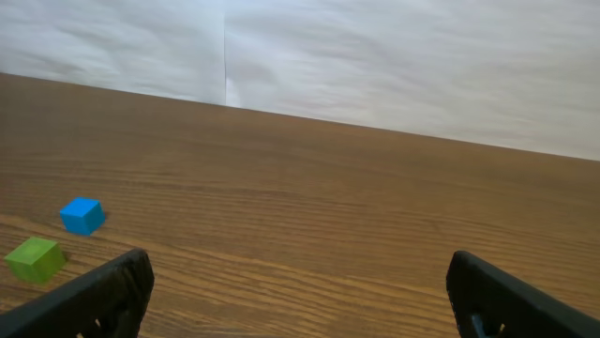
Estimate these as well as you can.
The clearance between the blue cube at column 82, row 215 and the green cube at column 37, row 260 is 3.6 cm.
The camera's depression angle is 32 degrees.
